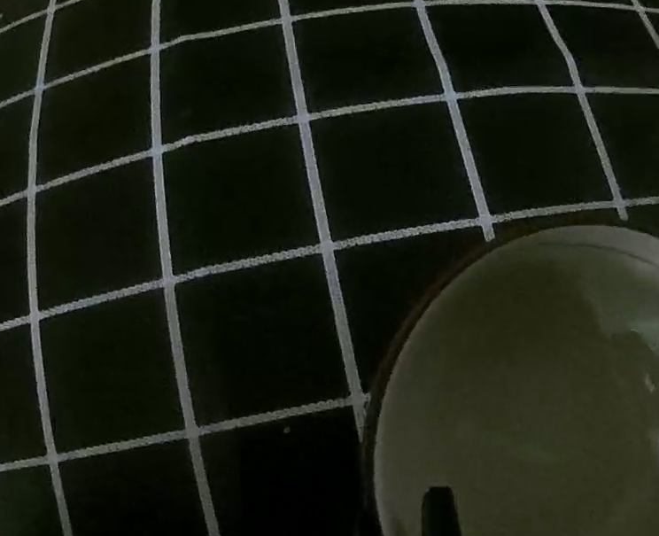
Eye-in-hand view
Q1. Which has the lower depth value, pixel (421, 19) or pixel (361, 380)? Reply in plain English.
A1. Closer: pixel (361, 380)

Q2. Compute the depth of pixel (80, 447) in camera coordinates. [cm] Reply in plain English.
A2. Depth: 15.7 centimetres.

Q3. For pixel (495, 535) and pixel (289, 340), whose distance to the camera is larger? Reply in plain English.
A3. Pixel (289, 340) is the farther one.

